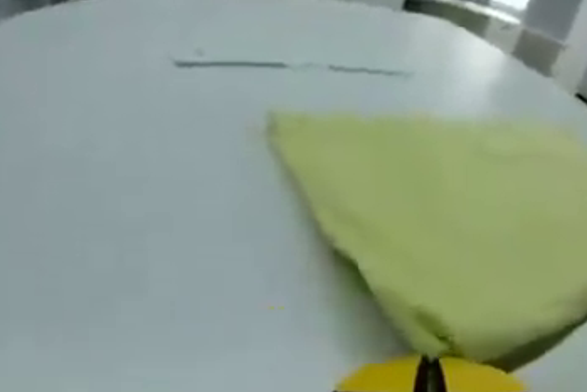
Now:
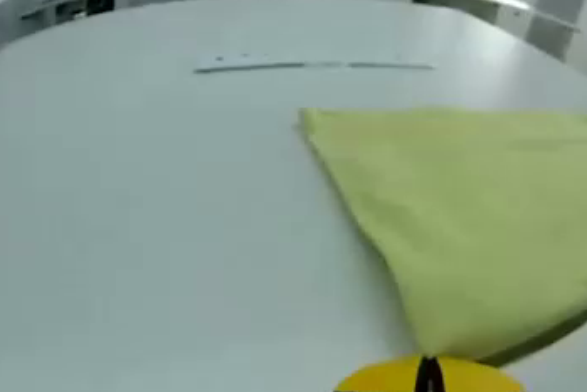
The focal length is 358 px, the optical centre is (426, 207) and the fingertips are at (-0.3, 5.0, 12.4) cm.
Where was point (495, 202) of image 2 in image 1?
[465, 216]
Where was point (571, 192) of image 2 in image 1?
[543, 209]
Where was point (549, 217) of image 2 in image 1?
[519, 233]
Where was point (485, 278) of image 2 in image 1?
[451, 292]
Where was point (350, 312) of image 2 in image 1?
[318, 320]
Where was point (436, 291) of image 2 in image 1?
[410, 302]
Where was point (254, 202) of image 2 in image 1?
[219, 204]
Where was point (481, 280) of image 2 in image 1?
[448, 294]
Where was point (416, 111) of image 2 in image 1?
[392, 119]
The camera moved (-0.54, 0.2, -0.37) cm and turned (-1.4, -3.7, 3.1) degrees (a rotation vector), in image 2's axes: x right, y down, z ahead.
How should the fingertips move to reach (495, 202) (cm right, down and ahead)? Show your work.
Same point in image 1: (465, 216)
Lens distortion: small
Corrected for the turn = (465, 216) rotated by (1.4, 3.7, -3.1) degrees = (489, 205)
Shift in x = 489 - 495 = -6 px, too small to triangulate
Depth by eye ≈ 21.8 cm
Right of the camera = (x - centre x) * depth / focal length = (495 - 426) * 21.8 / 358 = 4.2 cm
Down from the camera = (y - centre y) * depth / focal length = (202 - 207) * 21.8 / 358 = -0.3 cm
Offset = (right, down, depth) - fingertips = (4.2, -0.3, 21.8) - (-0.3, 5.0, 12.4) = (4.5, -5.3, 9.4) cm
Between the fingers? no
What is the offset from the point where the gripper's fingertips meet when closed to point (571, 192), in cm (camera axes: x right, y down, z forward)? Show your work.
Same point in image 1: (543, 209)
Lens distortion: small
Corrected for the turn = (543, 209) rotated by (1.4, 3.7, -3.1) degrees = (569, 193)
Shift in x = 569 - 571 = -2 px, too small to triangulate
Depth by eye ≈ 25.2 cm
Right of the camera ≈ 10.8 cm
Down from the camera ≈ -1.1 cm
Offset = (right, down, depth) - fingertips = (10.8, -1.1, 25.2) - (-0.3, 5.0, 12.4) = (11.1, -6.1, 12.8) cm
Between the fingers? no
